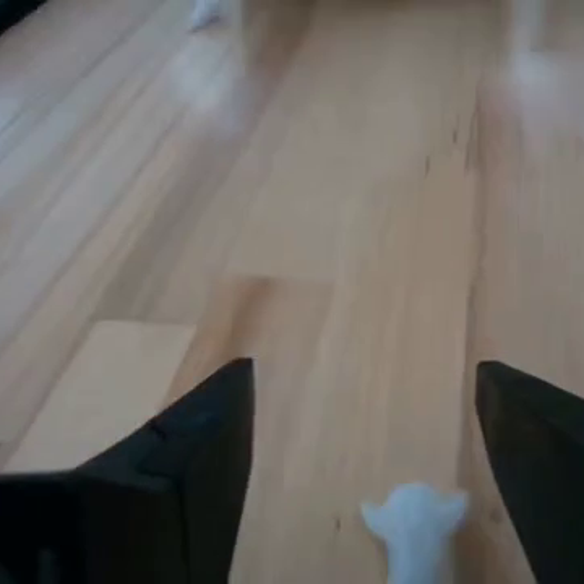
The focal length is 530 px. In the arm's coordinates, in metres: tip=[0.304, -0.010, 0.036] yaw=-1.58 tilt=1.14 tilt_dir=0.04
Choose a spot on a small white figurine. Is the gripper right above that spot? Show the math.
Small white figurine: at (417, 528)
Going straight down, the gripper lands at: (396, 483)
Error right in the picture ≈ 0.004 m
Error up in the picture ≈ -0.013 m
Picture right, in the arm's axes = (cos(yaw), sin(yaw)) = (cos(-1.58), sin(-1.58)) = (-0.009, -1.000)
Picture up, in the arm's axes = (-sin(yaw), cos(yaw)) = (1.000, -0.009)
Move = error right × picture right + error up × picture up = 0.004 × (-0.009, -1.000) + (-0.013) × (1.000, -0.009) = (-0.013, -0.004) m
Target = tip + move = (0.304, -0.010) + (-0.013, -0.004) = (0.291, -0.014) m
Distance to move = √((-0.013)² + (-0.004)²) = 0.014 m
Lined up (within 0.02 m)? 0.014 < 0.02, so yes
